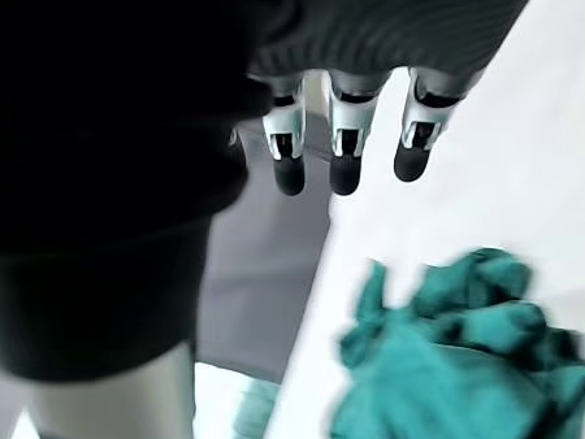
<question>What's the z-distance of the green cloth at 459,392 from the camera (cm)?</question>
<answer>22.5 cm</answer>
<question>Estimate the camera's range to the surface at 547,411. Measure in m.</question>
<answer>0.195 m</answer>
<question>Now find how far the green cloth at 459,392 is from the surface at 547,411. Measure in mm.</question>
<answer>45 mm</answer>
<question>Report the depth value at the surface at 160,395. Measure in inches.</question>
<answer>2.5 in</answer>
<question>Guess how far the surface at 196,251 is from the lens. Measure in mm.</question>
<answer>63 mm</answer>
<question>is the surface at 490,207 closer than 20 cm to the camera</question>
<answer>No</answer>
